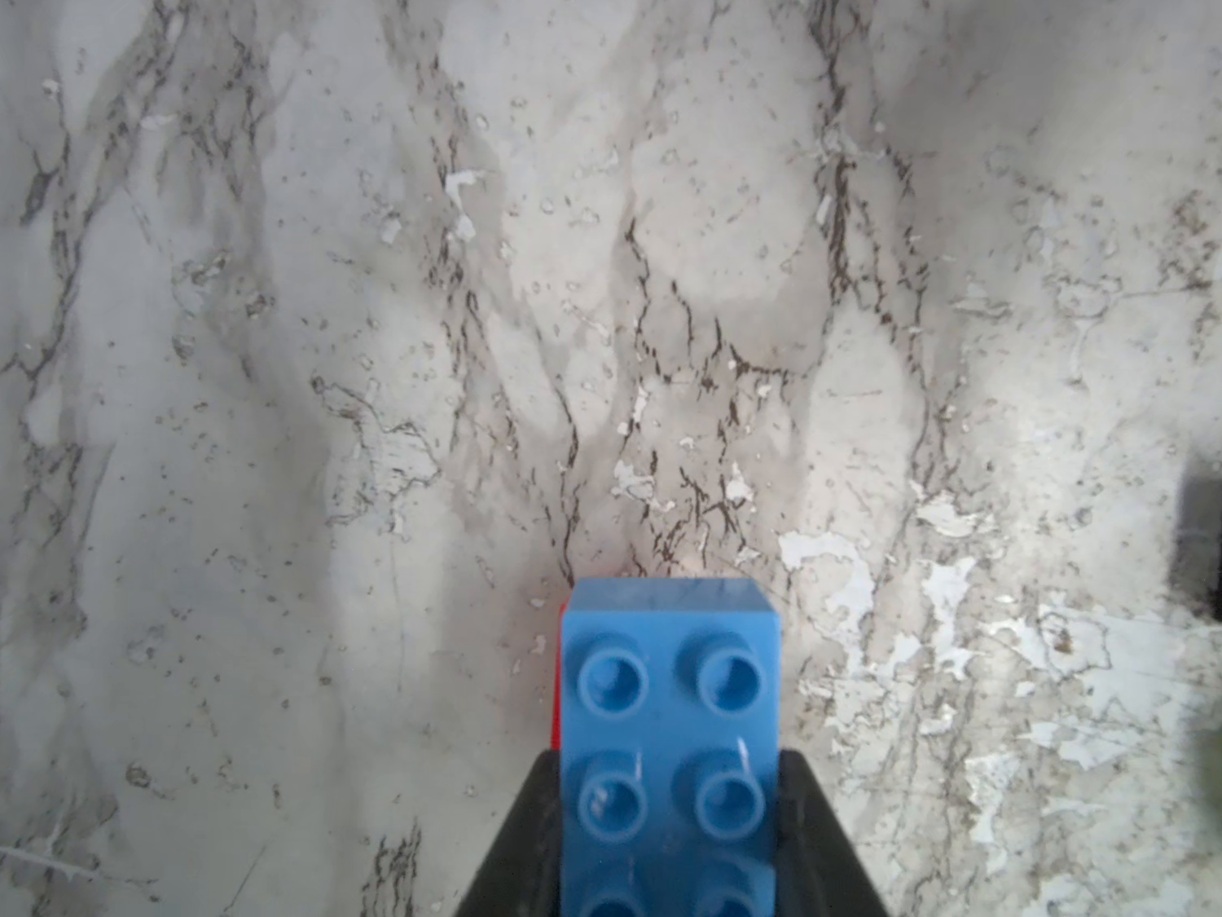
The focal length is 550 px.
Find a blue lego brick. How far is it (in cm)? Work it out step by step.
Position in the image: (669, 710)
Opposite edges: (560, 760), (777, 760)
Apparent span = 777 - 560 = 217 px
True span ≈ 3.2 cm
Depth = focal length × true span / apparent span = 550 × 3.2 / 217 = 8.1 cm
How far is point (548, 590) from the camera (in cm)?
13.7
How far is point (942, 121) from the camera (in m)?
0.129
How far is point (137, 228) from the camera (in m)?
0.139
